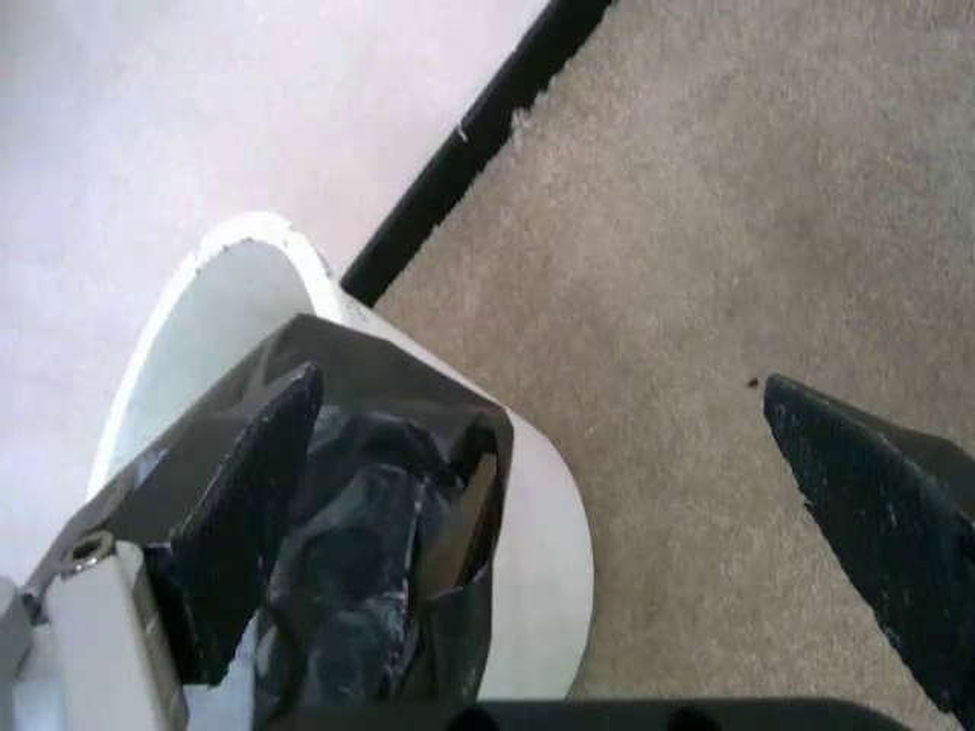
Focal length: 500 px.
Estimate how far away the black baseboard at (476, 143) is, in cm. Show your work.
Actual size ≈ 4.2 cm
Edges: (458, 130), (492, 156)
Apparent size = √((492 − 458)² + (156 − 130)²) = 43 px
Depth = focal length × actual size ÷ apparent size = 500 × 4.2 ÷ 43 = 48.8 cm
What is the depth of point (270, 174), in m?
0.468
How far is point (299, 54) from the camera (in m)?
0.411
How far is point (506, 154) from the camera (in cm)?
52.0
